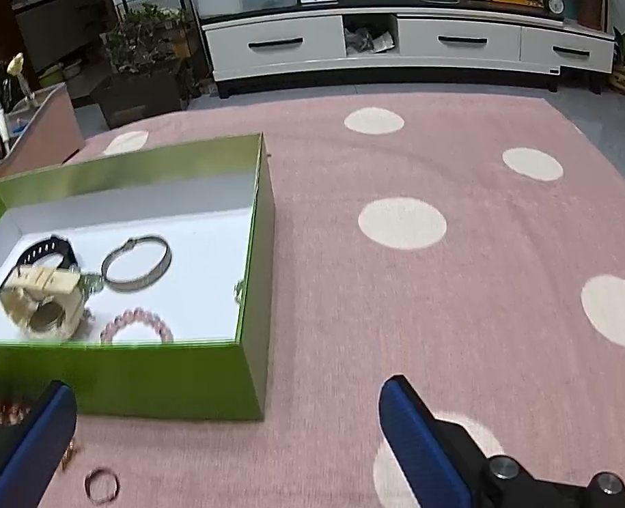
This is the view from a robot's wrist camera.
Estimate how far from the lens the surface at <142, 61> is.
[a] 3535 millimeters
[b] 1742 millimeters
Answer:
b
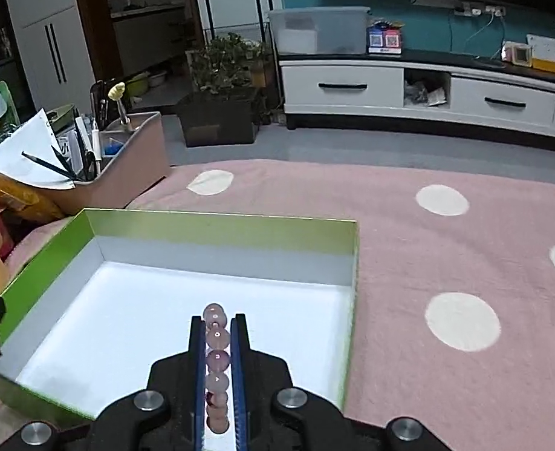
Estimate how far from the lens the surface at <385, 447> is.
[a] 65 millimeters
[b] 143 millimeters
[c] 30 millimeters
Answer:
a
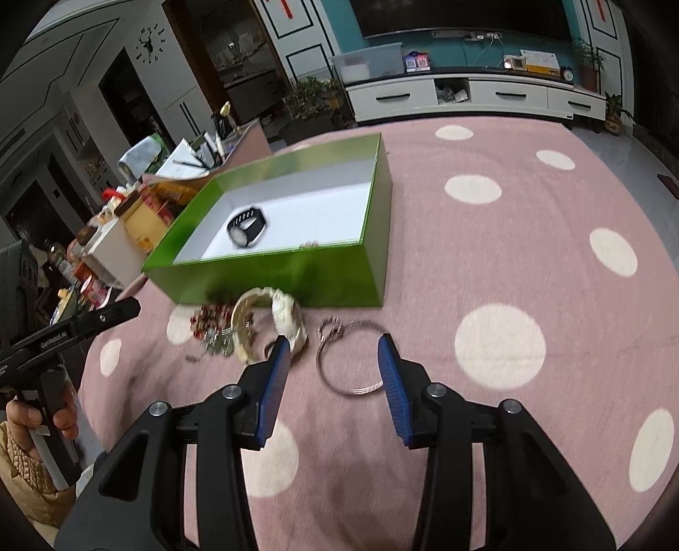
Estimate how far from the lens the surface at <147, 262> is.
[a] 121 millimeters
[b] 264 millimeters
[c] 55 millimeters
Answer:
b
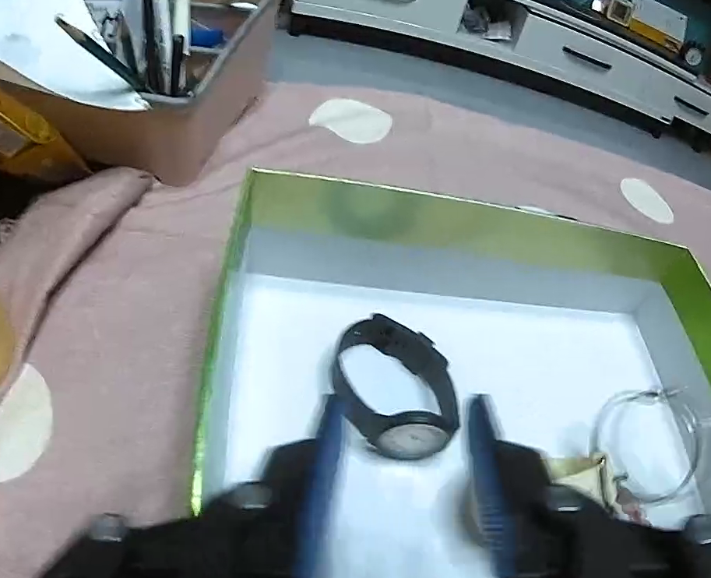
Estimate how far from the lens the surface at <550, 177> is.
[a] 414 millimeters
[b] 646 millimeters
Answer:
a
